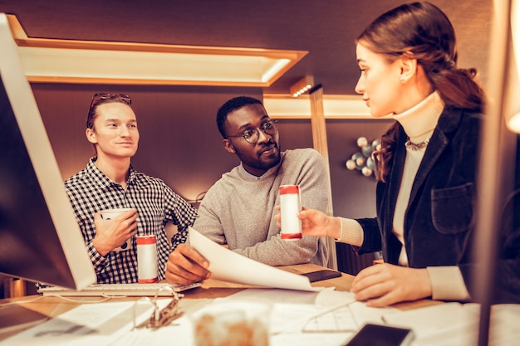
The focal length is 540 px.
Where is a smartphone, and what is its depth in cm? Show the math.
Location: (321, 275)
Opposite edges: (303, 275), (340, 273)
Apparent size = √((340 − 303)² + (275 − 273)²) = 37 px
Real size ≈ 8.8 cm
Depth = focal length × real size ÷ apparent size = 540 × 8.8 ÷ 37 = 128.4 cm
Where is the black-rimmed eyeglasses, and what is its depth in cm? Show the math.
Location: (256, 132)
Opposite edges: (228, 136), (277, 125)
Apparent size = √((277 − 228)² + (136 − 125)²) = 50 px
Real size ≈ 18.0 cm
Depth = focal length × real size ÷ apparent size = 540 × 18.0 ÷ 50 = 194.4 cm
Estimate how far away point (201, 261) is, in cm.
117.4
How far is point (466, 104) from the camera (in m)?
1.23
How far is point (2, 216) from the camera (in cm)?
92.3
